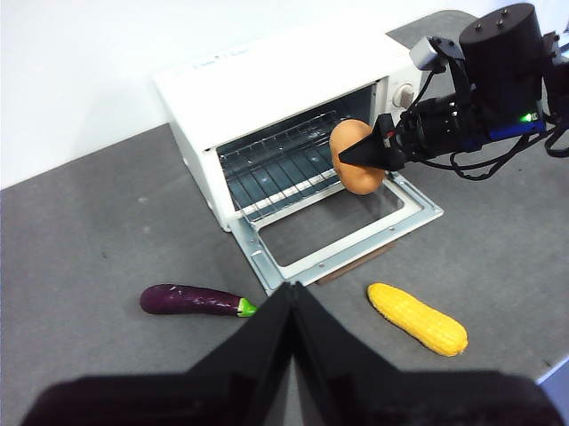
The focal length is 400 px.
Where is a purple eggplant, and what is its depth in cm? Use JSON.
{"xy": [161, 297], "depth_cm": 56.4}
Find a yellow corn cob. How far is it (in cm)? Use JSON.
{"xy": [428, 324], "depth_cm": 50.1}
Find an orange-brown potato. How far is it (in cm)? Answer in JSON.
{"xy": [360, 179], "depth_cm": 57.1}
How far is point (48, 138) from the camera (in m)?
0.775
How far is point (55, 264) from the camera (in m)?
0.663
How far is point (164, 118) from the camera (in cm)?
87.6
